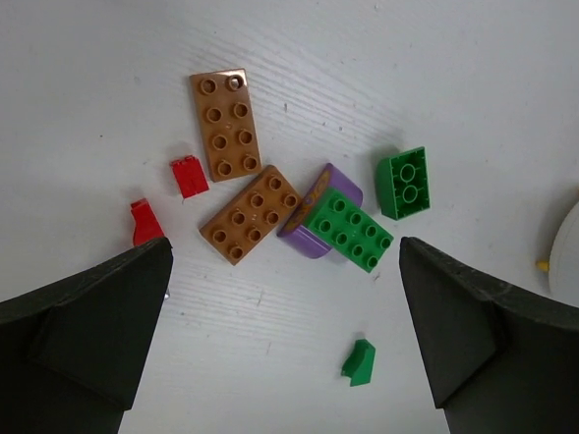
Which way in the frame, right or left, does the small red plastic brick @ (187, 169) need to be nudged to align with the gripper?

right

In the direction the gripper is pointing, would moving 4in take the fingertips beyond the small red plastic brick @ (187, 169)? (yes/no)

yes

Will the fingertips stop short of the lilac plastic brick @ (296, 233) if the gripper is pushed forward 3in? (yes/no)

no

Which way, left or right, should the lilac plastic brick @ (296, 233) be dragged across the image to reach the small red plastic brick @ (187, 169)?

left

